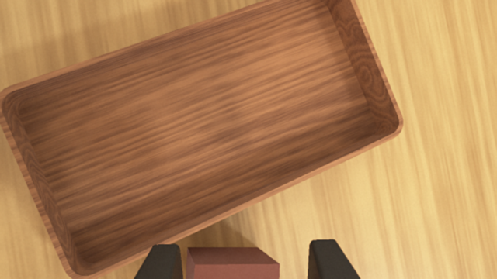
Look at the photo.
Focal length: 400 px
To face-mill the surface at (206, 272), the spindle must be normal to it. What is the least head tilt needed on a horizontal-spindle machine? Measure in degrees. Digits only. 90
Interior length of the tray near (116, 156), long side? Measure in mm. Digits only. 128
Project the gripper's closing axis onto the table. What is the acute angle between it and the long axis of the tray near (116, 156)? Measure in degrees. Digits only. 22
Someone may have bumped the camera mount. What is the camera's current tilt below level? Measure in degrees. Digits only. 76
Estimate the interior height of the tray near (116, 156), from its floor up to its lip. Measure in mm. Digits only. 17
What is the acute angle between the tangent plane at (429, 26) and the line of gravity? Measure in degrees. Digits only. 90
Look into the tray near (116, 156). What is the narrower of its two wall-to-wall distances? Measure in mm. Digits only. 63
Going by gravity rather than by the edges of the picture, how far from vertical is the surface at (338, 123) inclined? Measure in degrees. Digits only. 90
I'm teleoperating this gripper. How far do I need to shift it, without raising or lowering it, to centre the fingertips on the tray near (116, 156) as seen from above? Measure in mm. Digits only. 44
